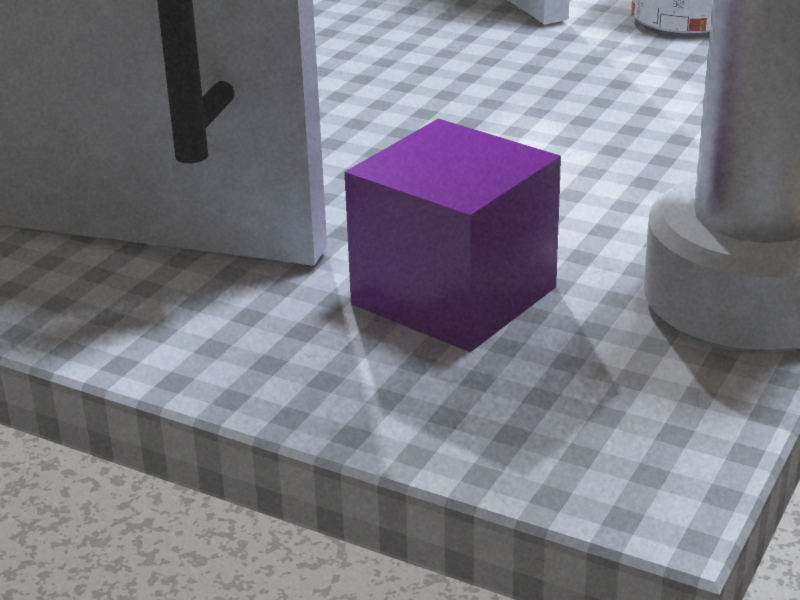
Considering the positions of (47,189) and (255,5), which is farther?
(47,189)

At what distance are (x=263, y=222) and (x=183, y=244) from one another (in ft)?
0.115

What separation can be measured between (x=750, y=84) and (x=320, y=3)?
36.2cm

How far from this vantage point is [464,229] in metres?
0.461

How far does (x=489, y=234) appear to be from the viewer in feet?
1.541

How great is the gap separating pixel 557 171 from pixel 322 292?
93 mm

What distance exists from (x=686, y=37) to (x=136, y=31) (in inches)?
12.28

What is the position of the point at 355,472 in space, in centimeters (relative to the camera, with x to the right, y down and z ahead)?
(-1.3, 5.1, 43.3)

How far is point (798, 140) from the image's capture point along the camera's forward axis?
1.483 ft

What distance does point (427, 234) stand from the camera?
0.473 metres

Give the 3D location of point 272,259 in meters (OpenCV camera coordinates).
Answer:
(-0.046, -0.015, 0.533)

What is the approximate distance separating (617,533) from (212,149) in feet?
0.668

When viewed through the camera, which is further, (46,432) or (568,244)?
(568,244)

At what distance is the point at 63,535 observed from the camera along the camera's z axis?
138.3cm

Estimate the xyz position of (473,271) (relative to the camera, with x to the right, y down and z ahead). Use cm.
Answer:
(2.3, -0.9, 46.9)

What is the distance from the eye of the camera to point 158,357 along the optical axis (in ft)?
1.594

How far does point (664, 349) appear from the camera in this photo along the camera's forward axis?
19.00 inches

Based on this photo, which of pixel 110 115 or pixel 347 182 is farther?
pixel 110 115

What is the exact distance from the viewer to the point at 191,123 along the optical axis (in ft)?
1.548

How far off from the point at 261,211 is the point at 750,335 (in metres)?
0.175

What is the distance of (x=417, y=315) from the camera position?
492 millimetres
